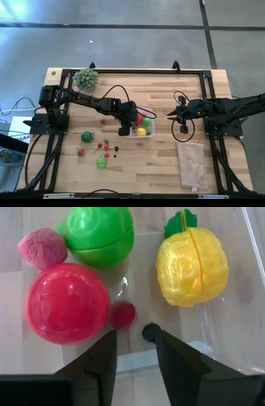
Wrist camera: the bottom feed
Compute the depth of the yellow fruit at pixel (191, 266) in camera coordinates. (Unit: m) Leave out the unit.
0.117
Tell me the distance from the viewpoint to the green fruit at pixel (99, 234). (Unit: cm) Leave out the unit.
11.2
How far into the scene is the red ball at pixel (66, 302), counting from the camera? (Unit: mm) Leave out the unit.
101
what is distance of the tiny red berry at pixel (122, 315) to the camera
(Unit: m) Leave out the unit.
0.143
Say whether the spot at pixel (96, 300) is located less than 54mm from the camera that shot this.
No.
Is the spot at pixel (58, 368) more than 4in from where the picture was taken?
Yes.
